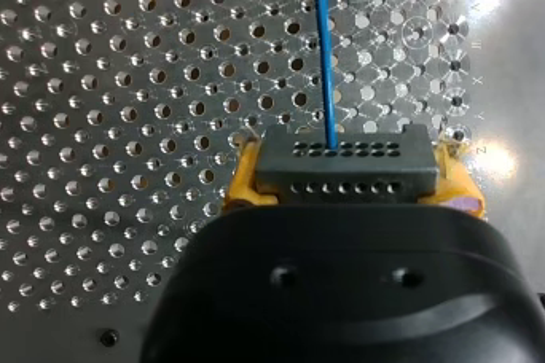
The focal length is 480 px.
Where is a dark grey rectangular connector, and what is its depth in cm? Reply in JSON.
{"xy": [380, 171], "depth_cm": 12.0}
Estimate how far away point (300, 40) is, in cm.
27.4
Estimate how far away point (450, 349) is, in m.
0.07
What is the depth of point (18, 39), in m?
0.27
